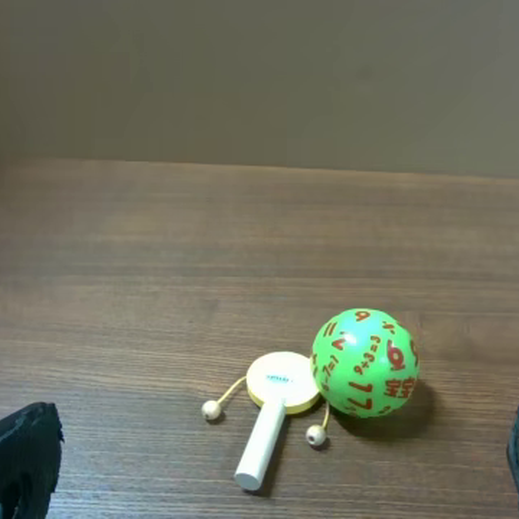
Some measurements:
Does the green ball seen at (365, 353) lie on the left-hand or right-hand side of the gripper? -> Easy: right.
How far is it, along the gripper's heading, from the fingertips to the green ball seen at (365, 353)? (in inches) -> 5.6 inches from the fingertips.
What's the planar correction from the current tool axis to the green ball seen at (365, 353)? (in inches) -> Move 1.7 inches right and 3.5 inches down.
